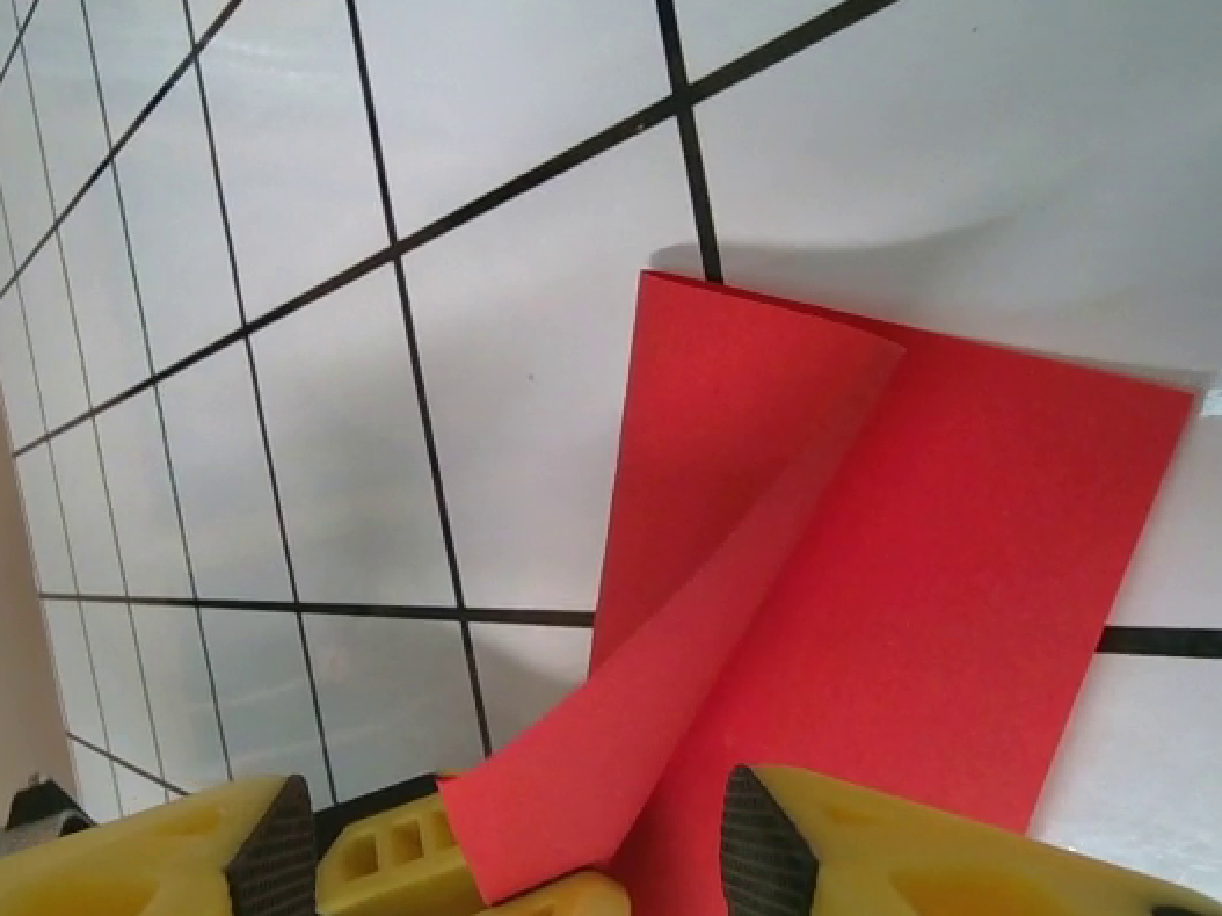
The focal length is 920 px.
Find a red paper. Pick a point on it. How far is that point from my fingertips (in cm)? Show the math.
Where the fingertips would meet: at (518, 818), depth ~ 9.3 cm
Red paper: at (861, 585), depth ~ 15.7 cm
Ahead = object depth - fingertip depth = 15.7 - 9.3 = 6.4 cm
Right of the fingertips ~ 6.1 cm
Down from the fingertips ~ -1.6 cm
Distance = sqrt(ahead**2 + right**2 + down**2) = sqrt(6.4**2 + 6.1**2 + (-1.6)**2) = 9.0 cm
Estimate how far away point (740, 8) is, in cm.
15.8
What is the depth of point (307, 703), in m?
0.336
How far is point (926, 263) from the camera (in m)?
0.141
